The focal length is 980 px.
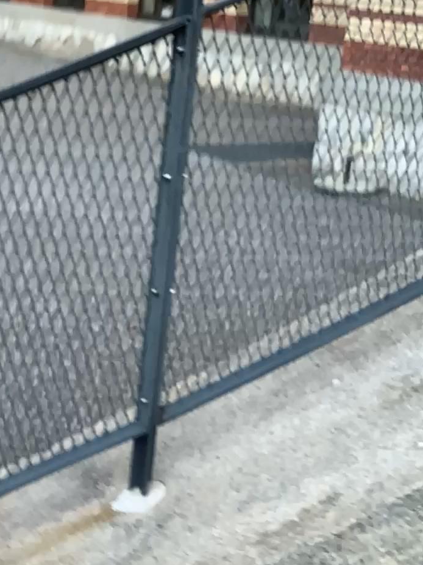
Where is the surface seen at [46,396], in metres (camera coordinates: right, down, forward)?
(-0.28, 0.19, 1.62)

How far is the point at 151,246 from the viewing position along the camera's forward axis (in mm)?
1559

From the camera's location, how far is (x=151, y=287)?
1579 mm

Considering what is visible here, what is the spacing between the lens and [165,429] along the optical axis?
5.96ft

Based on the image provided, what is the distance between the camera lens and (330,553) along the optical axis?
1.50 m

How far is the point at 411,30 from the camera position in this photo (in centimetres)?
164

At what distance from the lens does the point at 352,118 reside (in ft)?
5.37

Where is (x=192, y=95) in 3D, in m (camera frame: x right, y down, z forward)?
(-0.03, -0.29, 1.52)

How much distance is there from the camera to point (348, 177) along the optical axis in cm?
166

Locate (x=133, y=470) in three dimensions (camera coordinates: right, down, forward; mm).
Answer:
(-139, 333, 1722)

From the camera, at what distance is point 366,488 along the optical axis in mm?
1533

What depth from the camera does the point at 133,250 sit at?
5.13ft
